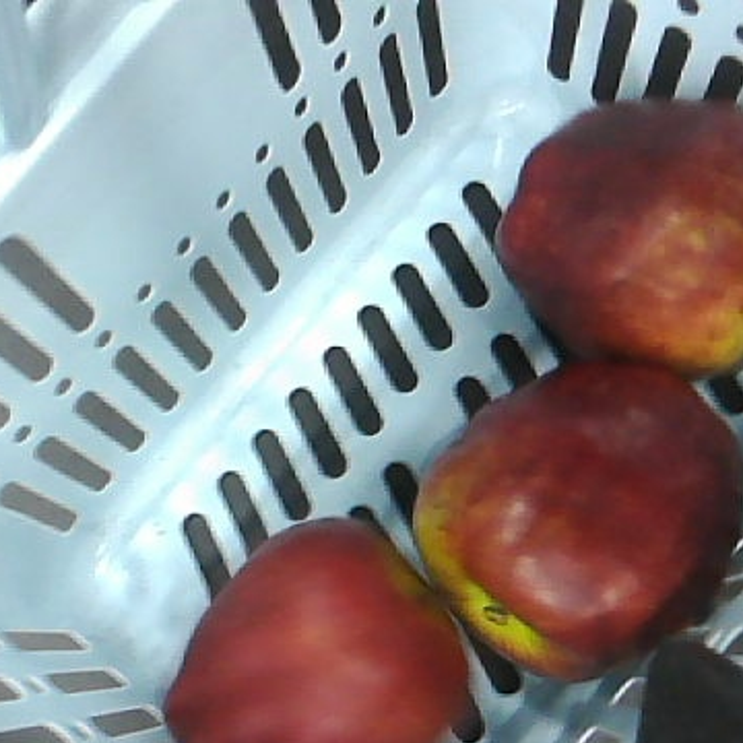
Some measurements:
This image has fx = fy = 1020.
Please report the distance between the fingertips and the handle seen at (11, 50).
About 13.7 centimeters.
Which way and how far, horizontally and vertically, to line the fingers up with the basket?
The offset is 3.1 centimeters to the left and 1.2 centimeters up.
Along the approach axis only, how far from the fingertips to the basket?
17.7 centimeters from the fingertips.
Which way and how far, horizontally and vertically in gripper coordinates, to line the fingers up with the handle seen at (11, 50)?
To center the handle seen at (11, 50) on the tool axis, the gripper moves 5.0 centimeters to the left and 7.4 centimeters up.
